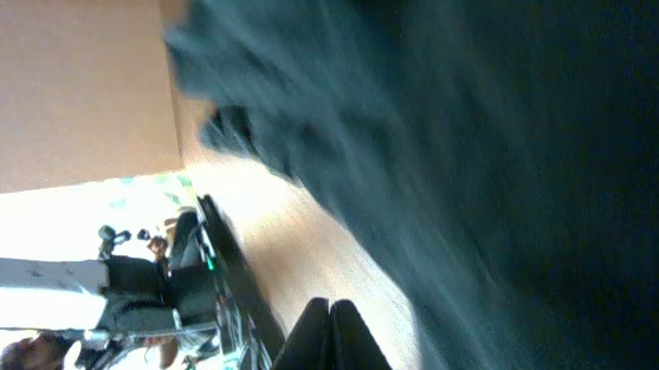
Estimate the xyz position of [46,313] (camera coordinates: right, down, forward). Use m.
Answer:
(-0.293, 0.133, 0.397)

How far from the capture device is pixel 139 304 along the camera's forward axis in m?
0.44

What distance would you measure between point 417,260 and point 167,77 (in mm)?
912

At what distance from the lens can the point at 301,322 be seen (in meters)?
0.08

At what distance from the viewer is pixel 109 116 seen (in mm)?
867

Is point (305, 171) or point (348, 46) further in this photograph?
point (305, 171)

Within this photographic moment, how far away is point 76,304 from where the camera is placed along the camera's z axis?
40.6 centimetres

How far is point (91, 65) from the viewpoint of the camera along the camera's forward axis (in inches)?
32.02

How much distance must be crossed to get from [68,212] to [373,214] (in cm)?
266.4

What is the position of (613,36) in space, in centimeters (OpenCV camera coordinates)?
(6.1, -3.2, 8.1)

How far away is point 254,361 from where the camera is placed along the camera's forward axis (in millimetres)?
409

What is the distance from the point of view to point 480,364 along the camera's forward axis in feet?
0.35

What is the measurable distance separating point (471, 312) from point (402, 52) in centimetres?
8.2

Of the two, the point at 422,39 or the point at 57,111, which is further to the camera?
the point at 57,111

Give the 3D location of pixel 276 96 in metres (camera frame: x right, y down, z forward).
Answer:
(-0.030, -0.051, 0.218)

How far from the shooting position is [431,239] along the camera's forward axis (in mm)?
118

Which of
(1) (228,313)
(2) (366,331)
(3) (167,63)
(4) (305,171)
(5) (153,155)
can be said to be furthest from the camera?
(5) (153,155)

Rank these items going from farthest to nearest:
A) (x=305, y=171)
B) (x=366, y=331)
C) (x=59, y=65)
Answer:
1. (x=59, y=65)
2. (x=305, y=171)
3. (x=366, y=331)

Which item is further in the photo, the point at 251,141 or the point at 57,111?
the point at 57,111

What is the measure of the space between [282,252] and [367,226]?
176mm

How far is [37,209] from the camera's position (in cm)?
221.9

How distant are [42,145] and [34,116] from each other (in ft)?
0.21

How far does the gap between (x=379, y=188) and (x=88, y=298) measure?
0.39m
